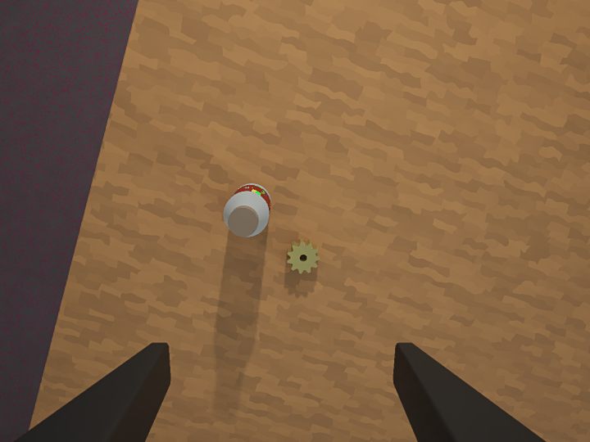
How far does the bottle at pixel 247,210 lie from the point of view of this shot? It's 392 millimetres away.
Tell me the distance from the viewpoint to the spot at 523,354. 572 millimetres, roughly.
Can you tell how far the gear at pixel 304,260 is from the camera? It's 513 millimetres away.
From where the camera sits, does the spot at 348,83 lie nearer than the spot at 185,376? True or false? True
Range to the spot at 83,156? Depth: 1080 millimetres.
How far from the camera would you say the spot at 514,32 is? The depth is 478 millimetres.
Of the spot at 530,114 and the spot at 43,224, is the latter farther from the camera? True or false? True
